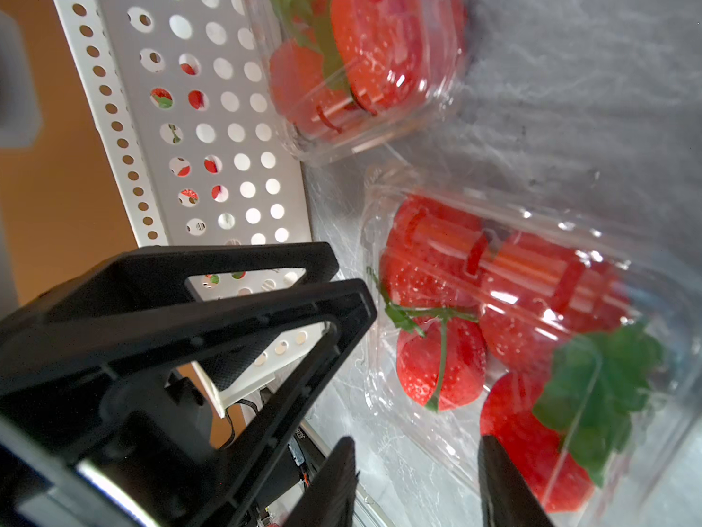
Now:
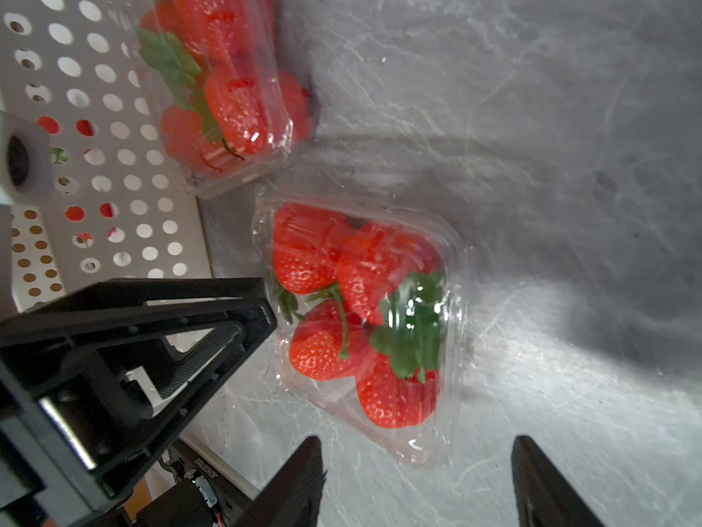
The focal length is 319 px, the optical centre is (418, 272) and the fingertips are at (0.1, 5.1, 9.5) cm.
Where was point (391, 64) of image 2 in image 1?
out of view
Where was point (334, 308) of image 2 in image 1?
[463, 335]
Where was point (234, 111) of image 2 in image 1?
[370, 41]
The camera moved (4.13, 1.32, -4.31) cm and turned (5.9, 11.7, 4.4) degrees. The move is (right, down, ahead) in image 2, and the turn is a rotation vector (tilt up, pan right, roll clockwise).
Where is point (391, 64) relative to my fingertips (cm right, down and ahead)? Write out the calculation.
Same point in image 1: out of view, so can't triangulate
Depth by eye ≈ 13.2 cm
Right of the camera ≈ -1.1 cm
Down from the camera ≈ -8.0 cm
Offset = (right, down, depth) - fingertips = (-1.1, -8.0, 13.2) - (0.1, 5.1, 9.5) = (-1.2, -13.1, 3.7) cm
If I closed now, would that point be between the fingertips? no
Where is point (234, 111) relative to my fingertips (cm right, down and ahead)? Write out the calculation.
Same point in image 1: (370, 41)
Lens distortion: small
With the camera's turn undone = (370, 41) rotated by (-5.9, -11.7, -4.4) degrees = (289, 83)
Parallax in x = 289 - 234 = 55 px
Pixels from centre = 289 - 418 = -129 px
Depth = (focal length × move right - pixels from centre × move ahead) / parallax = (319 × 4.13 - (-129) × (-4.31)) / 55 = (1317.47 - 555.99) / 55 = 761.48 / 55 = 13.8 cm
Right of the camera ≈ -7.9 cm
Down from the camera ≈ -6.5 cm
Offset = (right, down, depth) - fingertips = (-7.9, -6.5, 13.8) - (0.1, 5.1, 9.5) = (-8.0, -11.6, 4.3) cm
If I closed now, would that point be between the fingertips? no
